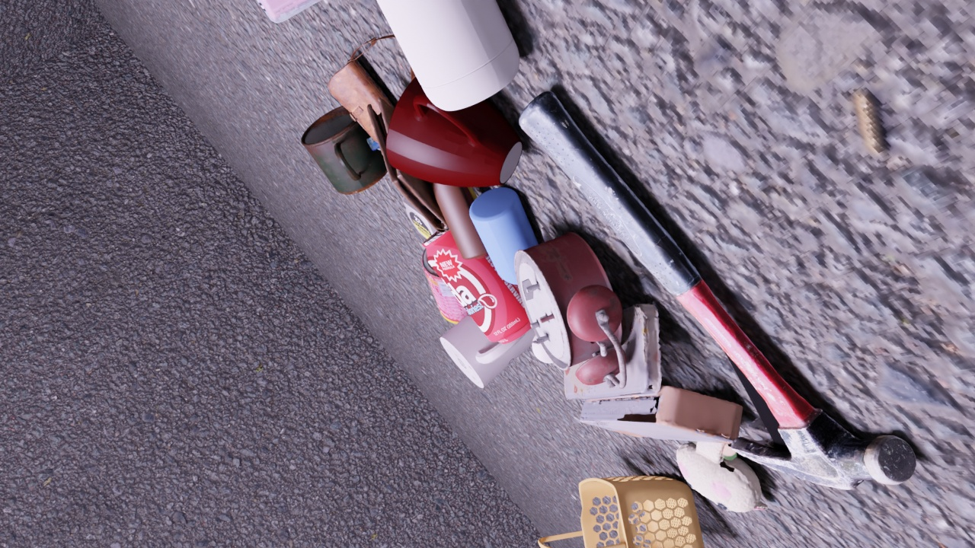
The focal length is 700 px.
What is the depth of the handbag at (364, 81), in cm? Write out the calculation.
Opposite edges: (378, 36), (379, 142)
Actual size ≈ 10.5 cm
Size in the image = sqrt((379 - 378)^2 + (142 - 36)^2) = 106 px
Distance = focal length * actual size / size in the image = 700 * 10.5 / 106 = 69.3 cm
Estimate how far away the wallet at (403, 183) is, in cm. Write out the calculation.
Opposite edges: (372, 90), (435, 231)
Actual size ≈ 15.4 cm
Size in the image = sqrt((435 - 372)^2 + (231 - 90)^2) = 154 px
Distance = focal length * actual size / size in the image = 700 * 15.4 / 154 = 70.0 cm
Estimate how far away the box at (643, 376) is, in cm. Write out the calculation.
Opposite edges: (629, 313), (737, 437)
Actual size ≈ 15.3 cm
Size in the image = sqrt((737 - 629)^2 + (437 - 313)^2) = 164 px
Distance = focal length * actual size / size in the image = 700 * 15.3 / 164 = 65.3 cm
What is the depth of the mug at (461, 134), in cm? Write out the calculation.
Opposite edges: (390, 119), (518, 160)
Actual size ≈ 10.4 cm
Size in the image = sqrt((518 - 390)^2 + (160 - 119)^2) = 134 px
Distance = focal length * actual size / size in the image = 700 * 10.4 / 134 = 54.3 cm
